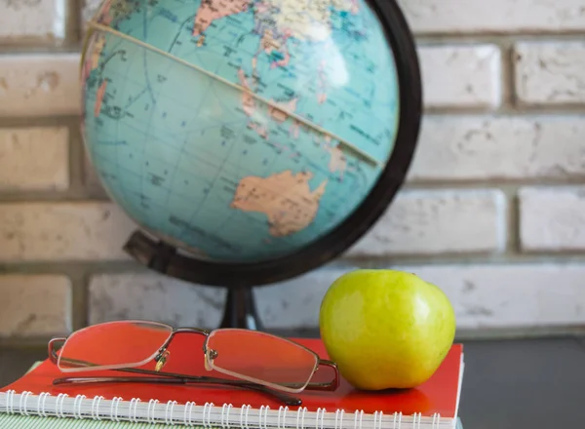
- Looking at this photo, what's the depth of the green apple (meters)? Answer in JSON.
- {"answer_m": 0.460}
- Find the true width of the green apple. Report lengths in meters. Answer in JSON.
- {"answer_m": 0.064}
- wondering how long the eyeglass frame is
Report lengths in meters. Answer in JSON.
- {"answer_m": 0.140}
- How far is the green apple at <386, 328> away from the eyeglasses at <218, 357> (meters)? Answer in JSON.
- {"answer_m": 0.091}
- Could you tell me how long the eyeglasses is in the real world (meters)? Answer in JSON.
- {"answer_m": 0.145}
